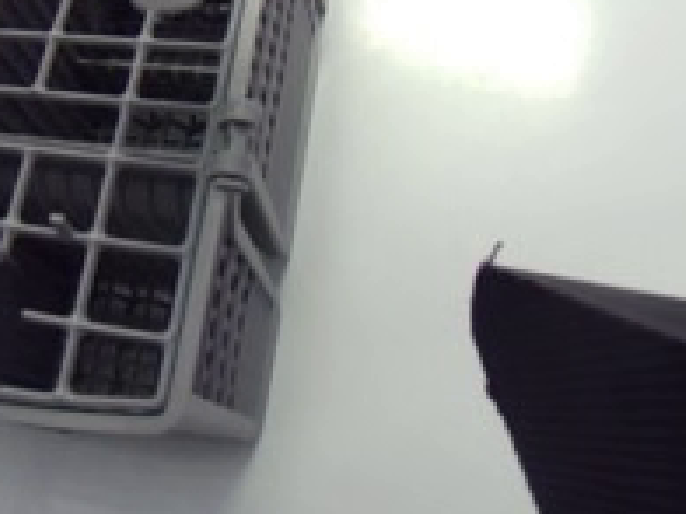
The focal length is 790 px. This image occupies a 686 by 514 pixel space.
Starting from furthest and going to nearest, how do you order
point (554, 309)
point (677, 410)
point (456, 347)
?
1. point (456, 347)
2. point (554, 309)
3. point (677, 410)

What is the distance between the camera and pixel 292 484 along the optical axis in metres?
0.253

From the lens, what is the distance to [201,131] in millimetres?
159

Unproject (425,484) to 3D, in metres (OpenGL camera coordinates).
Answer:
(0.027, -0.075, -0.251)

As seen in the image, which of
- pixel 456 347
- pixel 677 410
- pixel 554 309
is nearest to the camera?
pixel 677 410

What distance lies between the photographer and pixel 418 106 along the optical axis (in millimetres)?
286

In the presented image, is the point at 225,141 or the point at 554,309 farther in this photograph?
the point at 225,141

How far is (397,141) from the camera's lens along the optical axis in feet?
0.928

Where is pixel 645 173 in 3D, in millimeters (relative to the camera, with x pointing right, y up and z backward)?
(110, 26, -274)

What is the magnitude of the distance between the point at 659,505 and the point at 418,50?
249 millimetres

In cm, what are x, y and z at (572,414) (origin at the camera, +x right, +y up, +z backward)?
(2.5, -1.8, -8.3)

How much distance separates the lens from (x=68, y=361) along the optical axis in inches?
5.63

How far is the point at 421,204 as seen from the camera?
10.87 inches

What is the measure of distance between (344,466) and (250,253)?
0.092 meters

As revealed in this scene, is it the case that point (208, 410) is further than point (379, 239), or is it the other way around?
point (379, 239)

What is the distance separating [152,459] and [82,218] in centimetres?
12.2

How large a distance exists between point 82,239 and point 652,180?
8.11 inches

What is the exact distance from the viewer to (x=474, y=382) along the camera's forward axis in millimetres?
259

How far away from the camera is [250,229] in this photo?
217 millimetres

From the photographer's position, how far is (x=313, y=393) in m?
0.261

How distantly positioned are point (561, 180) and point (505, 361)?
18.6 cm

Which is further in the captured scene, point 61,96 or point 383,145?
point 383,145
